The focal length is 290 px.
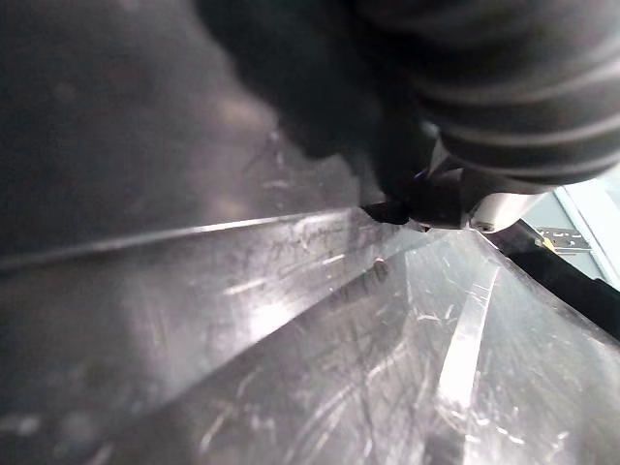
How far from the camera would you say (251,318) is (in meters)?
0.056

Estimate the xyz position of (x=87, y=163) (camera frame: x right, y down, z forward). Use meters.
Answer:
(-0.051, -0.017, 0.064)

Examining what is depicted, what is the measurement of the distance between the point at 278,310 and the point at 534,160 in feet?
0.208

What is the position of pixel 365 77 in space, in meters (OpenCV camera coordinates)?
(0.009, -0.032, 0.057)

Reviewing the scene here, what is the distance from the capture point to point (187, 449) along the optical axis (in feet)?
0.136

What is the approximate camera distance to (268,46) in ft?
0.149

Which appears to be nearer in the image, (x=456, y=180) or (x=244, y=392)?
(x=244, y=392)

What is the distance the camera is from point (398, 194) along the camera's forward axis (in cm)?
9.0

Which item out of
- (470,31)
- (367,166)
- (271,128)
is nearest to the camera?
(470,31)

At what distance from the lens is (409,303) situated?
0.305ft

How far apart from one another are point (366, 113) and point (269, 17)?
0.029 metres

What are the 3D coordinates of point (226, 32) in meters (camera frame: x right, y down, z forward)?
(-0.013, -0.030, 0.042)

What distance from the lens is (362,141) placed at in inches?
2.88

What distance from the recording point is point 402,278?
0.319ft

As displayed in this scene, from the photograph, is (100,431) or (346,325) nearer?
(100,431)

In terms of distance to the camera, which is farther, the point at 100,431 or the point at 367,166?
the point at 367,166

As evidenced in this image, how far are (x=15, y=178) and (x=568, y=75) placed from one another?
10.0cm

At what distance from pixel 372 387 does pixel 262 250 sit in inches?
1.51

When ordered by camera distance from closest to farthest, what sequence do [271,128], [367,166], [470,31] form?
[470,31] → [271,128] → [367,166]

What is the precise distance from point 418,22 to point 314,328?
57 millimetres

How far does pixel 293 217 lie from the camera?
0.231 ft

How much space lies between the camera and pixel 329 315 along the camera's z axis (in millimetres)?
68

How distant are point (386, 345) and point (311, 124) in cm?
5.6
